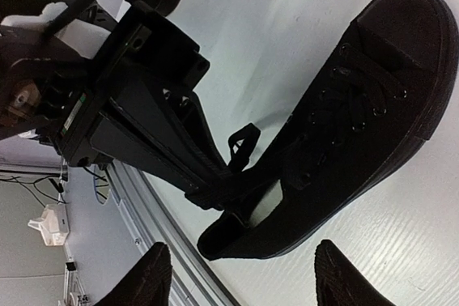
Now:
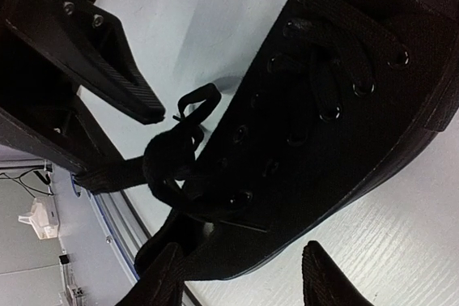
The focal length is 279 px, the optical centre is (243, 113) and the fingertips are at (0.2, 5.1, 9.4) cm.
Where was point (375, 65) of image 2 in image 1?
[387, 97]
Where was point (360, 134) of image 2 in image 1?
[376, 139]
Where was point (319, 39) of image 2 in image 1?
[354, 81]
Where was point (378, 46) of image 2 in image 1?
[389, 87]
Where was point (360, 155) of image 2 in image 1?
[376, 153]
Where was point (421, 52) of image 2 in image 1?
[414, 90]
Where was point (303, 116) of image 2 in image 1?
[343, 127]
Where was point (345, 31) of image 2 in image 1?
[370, 77]
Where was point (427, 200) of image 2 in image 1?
[419, 188]
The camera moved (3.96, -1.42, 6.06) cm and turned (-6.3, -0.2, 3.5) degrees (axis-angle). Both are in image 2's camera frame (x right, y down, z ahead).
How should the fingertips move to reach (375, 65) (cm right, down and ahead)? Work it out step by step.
Match in image 1: (387, 97)
Lens distortion: too large to triangulate
Depth by eye: about 8.9 cm
Right of the camera: about 4.6 cm
Down from the camera: about -1.7 cm
Offset = (right, down, depth) - fingertips = (4.6, -1.7, 8.9) - (0.2, 5.1, 9.4) = (4.4, -6.8, -0.5) cm
Between the fingers? no
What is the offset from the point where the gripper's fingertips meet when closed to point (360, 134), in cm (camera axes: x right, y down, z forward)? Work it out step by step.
Match in image 1: (376, 139)
Lens distortion: large, but it has little effect on this depth
With the camera's turn undone = (376, 139) rotated by (6.3, 0.2, -3.5) degrees = (377, 100)
Parallax in y = 100 - 134 = -34 px
Pixels from centre = 100 - 113 = -13 px
Depth = (focal length * move down - pixels from centre * move ahead) / parallax = (279 * (-1.42) - (-13) * 6.06) / (-34) = (-396.18 - (-78.78)) / (-34) = -317.4 / (-34) = 9.3 cm
Right of the camera: about 4.2 cm
Down from the camera: about 0.8 cm
Offset = (right, down, depth) - fingertips = (4.2, 0.8, 9.3) - (0.2, 5.1, 9.4) = (4.0, -4.3, -0.1) cm
Between the fingers? no
